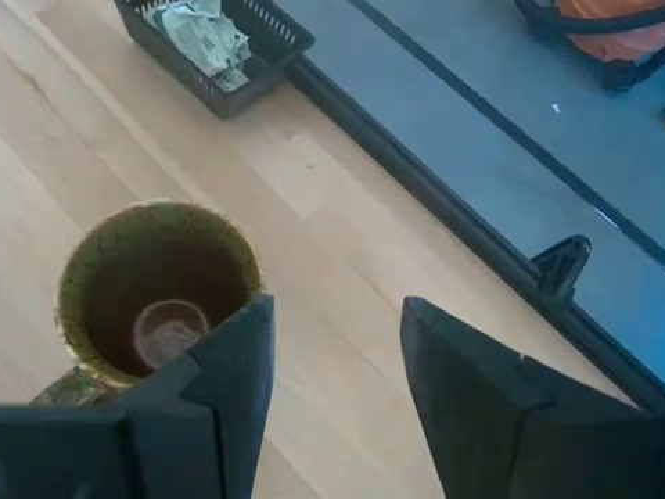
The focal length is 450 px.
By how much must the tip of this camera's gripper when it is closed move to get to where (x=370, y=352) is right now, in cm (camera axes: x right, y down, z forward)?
(2.8, 6.2, 24.1)

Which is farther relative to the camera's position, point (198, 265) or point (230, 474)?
point (198, 265)

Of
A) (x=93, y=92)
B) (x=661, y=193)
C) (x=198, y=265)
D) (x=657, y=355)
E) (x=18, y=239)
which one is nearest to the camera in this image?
(x=198, y=265)

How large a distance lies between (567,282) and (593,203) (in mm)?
1580

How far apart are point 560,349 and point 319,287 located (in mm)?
217

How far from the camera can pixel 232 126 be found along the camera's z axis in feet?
1.31

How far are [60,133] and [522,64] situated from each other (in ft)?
6.72

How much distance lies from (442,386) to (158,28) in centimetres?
39.7

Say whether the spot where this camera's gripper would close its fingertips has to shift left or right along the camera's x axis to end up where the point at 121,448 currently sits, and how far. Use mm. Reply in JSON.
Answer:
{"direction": "left", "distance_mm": 17}

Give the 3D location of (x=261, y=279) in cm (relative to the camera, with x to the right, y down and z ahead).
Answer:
(-3.7, 1.5, 22.9)

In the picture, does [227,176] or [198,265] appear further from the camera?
[227,176]

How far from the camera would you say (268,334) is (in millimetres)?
92

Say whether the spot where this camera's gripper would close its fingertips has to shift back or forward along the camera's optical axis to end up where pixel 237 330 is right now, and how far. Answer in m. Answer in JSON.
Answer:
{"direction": "back", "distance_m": 0.025}

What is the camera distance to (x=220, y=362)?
7.1cm

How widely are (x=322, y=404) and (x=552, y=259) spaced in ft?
0.81

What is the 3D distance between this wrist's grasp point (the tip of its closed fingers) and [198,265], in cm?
18.2

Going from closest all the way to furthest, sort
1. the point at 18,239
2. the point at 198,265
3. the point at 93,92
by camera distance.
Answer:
the point at 198,265 < the point at 18,239 < the point at 93,92

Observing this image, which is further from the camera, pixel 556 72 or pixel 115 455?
pixel 556 72

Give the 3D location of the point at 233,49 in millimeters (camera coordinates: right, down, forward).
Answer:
(-87, -175, 383)

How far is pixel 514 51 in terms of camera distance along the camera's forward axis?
1.99 meters

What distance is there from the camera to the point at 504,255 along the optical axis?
0.41 m

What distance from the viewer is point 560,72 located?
6.628ft

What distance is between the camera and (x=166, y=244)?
0.829 ft

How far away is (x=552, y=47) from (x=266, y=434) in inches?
90.16

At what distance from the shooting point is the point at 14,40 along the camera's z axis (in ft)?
1.21

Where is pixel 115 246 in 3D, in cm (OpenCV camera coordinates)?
(-11.6, -0.2, 23.0)

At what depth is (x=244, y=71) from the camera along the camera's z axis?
1.278 ft
